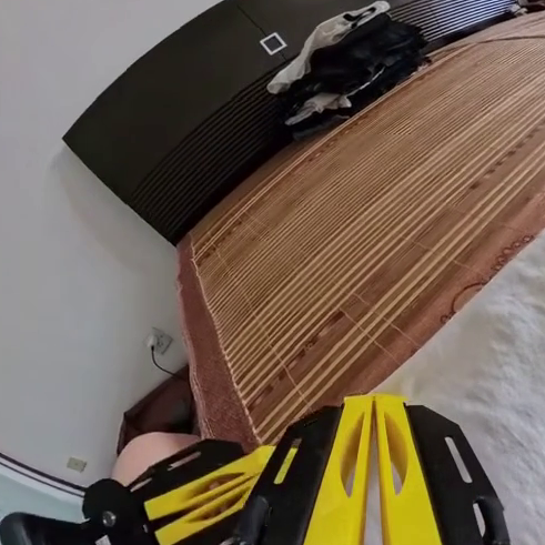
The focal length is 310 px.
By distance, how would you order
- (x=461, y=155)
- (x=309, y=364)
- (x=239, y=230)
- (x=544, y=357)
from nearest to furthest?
(x=544, y=357) → (x=309, y=364) → (x=461, y=155) → (x=239, y=230)

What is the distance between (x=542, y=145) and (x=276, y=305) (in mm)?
434

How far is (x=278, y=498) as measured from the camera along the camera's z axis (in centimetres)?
6.5

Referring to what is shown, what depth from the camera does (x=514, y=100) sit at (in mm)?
431

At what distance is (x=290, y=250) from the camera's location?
1.721 ft

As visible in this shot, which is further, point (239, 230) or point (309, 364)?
point (239, 230)

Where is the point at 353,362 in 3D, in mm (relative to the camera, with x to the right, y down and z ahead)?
(77, 85, 286)

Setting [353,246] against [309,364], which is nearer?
[309,364]

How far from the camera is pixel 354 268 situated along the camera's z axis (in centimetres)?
38.3

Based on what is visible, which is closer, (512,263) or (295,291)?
(512,263)

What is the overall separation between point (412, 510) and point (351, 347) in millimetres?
254

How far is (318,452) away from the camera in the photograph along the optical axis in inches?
3.10

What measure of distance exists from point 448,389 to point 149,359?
1.611 m

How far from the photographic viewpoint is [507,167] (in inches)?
12.80

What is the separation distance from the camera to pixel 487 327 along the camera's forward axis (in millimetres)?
194

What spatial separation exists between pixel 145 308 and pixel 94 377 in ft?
1.497

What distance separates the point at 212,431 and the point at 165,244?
1219 mm

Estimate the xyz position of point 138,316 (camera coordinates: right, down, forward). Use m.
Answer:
(-0.662, 0.179, 1.505)

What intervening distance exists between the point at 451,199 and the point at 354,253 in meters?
0.143

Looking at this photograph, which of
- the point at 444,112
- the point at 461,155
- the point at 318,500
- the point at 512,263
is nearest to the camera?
the point at 318,500

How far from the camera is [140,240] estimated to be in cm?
143.2

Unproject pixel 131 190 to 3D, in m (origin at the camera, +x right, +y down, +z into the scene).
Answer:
(-0.574, -0.345, 1.249)

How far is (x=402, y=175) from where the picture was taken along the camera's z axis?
1.522 feet
